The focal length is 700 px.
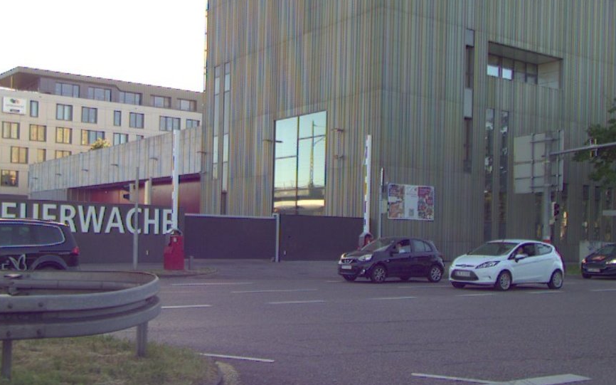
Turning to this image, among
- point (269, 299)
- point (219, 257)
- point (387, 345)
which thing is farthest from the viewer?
point (219, 257)

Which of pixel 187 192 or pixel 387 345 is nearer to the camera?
pixel 387 345

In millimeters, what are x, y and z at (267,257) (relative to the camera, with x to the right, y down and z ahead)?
(-1833, 2765, 31042)

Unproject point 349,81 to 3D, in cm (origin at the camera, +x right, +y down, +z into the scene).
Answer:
(209, -576, 3907)

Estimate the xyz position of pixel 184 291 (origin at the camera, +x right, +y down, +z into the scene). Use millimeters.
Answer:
(-2750, 2128, 15380)

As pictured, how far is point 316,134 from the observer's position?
46.7 m

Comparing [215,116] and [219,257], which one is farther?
[215,116]

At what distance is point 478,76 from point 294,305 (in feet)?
106

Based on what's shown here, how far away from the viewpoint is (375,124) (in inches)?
1470

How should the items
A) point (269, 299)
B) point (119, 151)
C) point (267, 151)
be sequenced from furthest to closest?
point (119, 151), point (267, 151), point (269, 299)

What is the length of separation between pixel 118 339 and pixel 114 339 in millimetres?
46

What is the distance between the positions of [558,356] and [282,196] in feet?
120

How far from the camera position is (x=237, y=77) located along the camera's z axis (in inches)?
1859

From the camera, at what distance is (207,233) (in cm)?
3130

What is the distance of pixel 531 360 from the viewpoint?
806 cm

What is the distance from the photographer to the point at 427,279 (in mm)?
22428

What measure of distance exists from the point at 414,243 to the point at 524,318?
1302cm

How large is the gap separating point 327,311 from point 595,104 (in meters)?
42.7

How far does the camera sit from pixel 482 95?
4273cm

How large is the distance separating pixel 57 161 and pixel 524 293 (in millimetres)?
66306

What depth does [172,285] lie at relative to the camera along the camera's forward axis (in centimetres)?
1704

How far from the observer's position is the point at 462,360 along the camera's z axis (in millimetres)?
7874

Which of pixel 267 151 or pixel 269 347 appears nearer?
pixel 269 347
